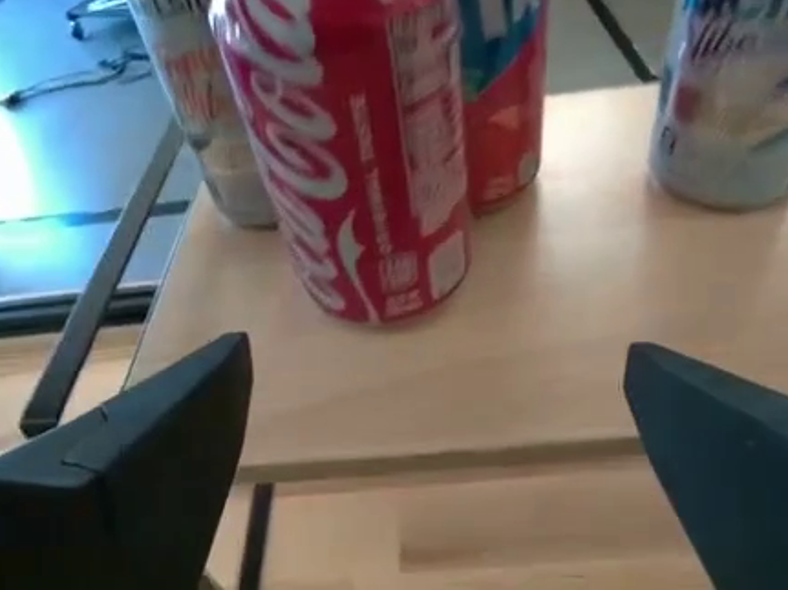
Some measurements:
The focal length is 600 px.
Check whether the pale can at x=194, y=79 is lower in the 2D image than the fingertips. Nope.
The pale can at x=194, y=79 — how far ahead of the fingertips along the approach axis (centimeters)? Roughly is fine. Close to 12 cm.
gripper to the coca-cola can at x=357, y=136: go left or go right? left
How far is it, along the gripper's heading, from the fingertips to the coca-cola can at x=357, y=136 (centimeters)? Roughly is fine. About 6 cm, forward only.
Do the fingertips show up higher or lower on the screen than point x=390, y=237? The fingertips are lower in the picture.
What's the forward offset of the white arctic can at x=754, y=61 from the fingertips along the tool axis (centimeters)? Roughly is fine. About 10 cm along the axis.
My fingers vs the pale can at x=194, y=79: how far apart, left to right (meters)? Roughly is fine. Looks like 0.08 m left.
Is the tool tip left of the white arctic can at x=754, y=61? Yep
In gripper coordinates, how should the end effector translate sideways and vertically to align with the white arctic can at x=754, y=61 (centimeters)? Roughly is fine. It's 10 cm right and 5 cm up in the gripper's frame.
